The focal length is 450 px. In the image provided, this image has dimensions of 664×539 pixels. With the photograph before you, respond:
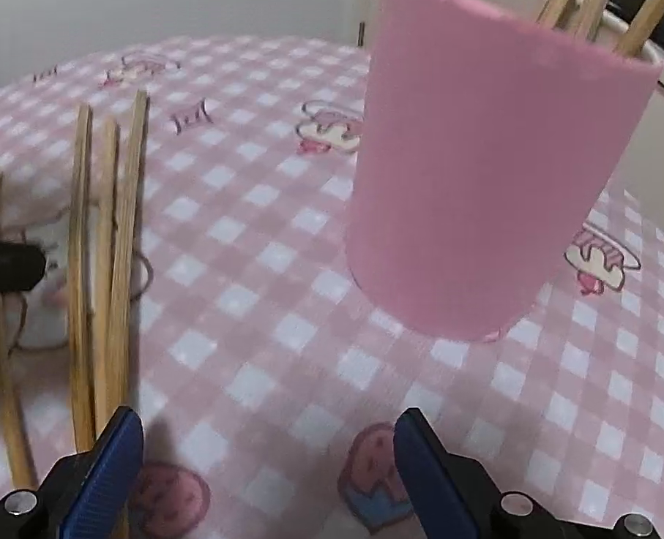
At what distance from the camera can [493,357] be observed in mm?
151

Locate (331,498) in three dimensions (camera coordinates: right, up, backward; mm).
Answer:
(1, -63, -115)

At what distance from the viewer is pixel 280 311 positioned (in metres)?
0.153

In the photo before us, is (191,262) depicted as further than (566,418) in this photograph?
Yes

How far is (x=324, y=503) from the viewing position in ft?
0.373

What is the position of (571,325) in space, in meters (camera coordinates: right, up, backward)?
(0.097, -0.020, -0.164)

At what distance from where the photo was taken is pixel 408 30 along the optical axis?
93 millimetres

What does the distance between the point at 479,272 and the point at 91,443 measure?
4.93 inches

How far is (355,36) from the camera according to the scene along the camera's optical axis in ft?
5.015

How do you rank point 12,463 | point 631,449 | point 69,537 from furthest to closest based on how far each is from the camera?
point 631,449 > point 12,463 > point 69,537

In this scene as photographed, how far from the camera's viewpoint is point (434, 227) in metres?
0.123

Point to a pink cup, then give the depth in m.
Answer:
(495, 168), 0.101 m

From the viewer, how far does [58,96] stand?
24.2 centimetres

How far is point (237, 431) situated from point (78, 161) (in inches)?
6.25

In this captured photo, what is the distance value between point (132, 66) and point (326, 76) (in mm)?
133

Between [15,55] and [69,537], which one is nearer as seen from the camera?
[69,537]

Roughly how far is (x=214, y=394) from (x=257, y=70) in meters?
0.217

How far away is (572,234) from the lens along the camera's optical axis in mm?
125
